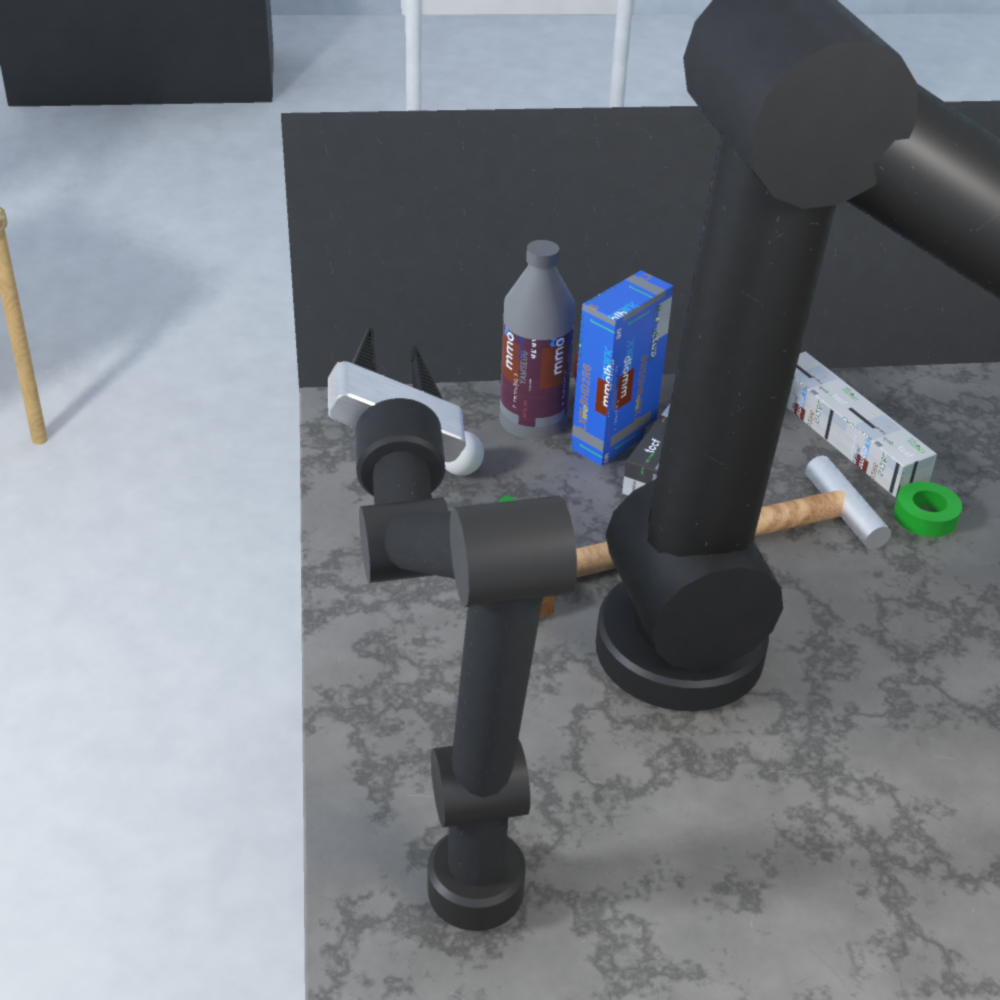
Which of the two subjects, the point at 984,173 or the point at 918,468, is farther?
the point at 918,468

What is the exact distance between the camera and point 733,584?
3.649ft

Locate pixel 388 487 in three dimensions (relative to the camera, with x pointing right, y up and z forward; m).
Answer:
(-0.076, 0.009, 1.007)

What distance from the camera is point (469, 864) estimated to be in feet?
3.25

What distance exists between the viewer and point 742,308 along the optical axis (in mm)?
980

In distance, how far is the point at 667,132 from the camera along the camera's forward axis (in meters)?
1.70

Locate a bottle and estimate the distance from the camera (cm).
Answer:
[537, 347], 138.9 cm

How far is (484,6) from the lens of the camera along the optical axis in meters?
2.62

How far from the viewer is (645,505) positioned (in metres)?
1.17

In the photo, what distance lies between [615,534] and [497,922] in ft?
1.08

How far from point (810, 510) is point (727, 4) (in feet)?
1.82

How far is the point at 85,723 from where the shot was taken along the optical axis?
2.16 meters

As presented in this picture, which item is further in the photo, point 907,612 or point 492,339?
point 492,339

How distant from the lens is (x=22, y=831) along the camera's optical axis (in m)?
2.01

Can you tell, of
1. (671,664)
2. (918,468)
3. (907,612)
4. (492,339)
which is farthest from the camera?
(492,339)

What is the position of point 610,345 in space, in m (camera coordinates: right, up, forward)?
(0.101, 0.141, 1.340)

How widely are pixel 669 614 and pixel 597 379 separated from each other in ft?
1.08

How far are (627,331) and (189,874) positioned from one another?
104.6 centimetres
